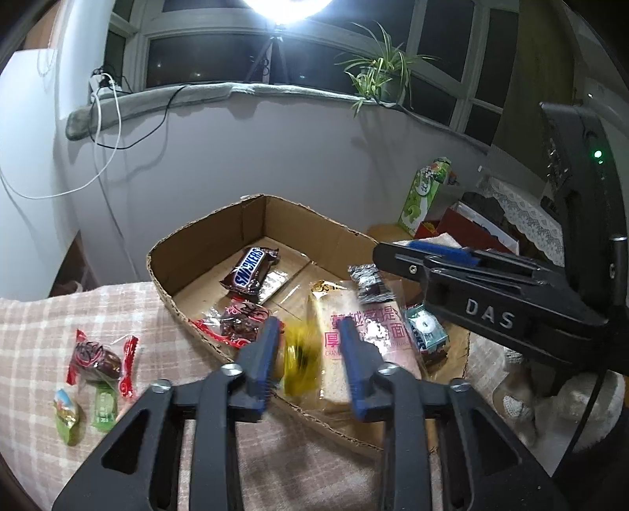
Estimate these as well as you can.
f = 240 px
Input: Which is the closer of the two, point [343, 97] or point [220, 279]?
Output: point [220, 279]
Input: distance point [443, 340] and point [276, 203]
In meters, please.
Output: 0.229
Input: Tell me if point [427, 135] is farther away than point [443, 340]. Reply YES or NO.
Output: YES
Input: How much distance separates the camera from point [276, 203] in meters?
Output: 0.278
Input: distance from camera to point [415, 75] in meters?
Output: 1.180
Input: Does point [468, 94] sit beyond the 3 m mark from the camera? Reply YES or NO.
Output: NO
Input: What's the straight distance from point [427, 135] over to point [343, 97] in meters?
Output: 0.365
